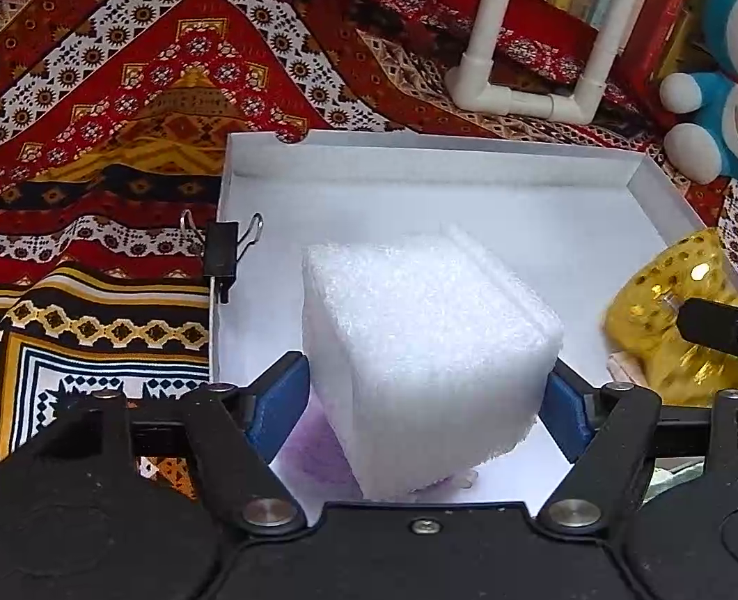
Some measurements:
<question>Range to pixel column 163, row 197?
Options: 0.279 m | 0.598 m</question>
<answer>0.279 m</answer>
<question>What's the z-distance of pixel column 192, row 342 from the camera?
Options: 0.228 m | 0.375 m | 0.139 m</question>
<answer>0.228 m</answer>
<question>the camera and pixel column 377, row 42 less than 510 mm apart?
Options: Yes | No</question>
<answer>Yes</answer>
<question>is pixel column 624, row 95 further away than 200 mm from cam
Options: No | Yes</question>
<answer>Yes</answer>
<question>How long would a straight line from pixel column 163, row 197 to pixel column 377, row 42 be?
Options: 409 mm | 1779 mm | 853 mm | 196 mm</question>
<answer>196 mm</answer>
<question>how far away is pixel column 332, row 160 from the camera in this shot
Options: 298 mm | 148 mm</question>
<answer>298 mm</answer>
